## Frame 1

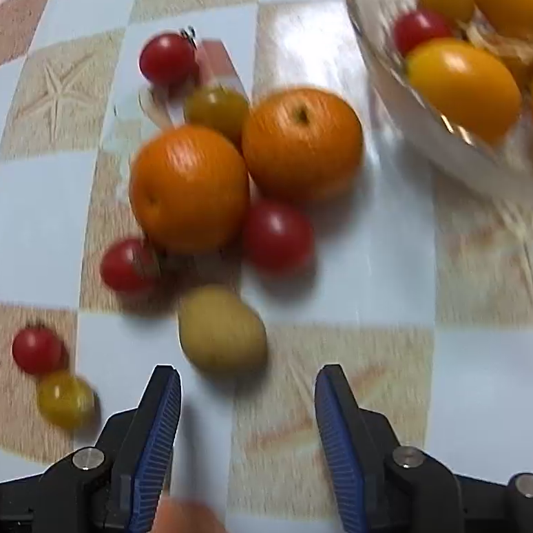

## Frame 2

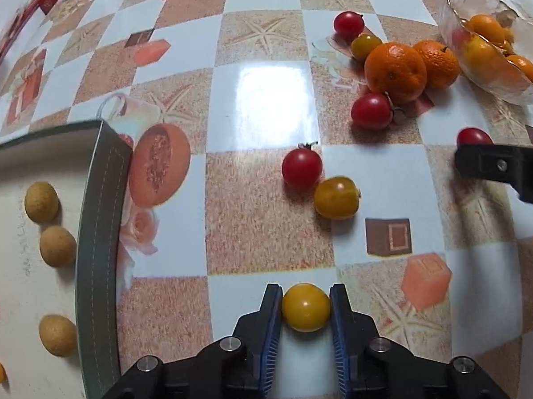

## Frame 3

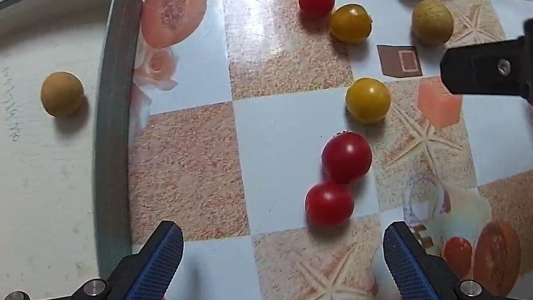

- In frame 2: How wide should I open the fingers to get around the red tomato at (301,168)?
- 2.0 centimetres.
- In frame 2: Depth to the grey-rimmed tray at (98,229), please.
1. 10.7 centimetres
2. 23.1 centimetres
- 1. 10.7 centimetres
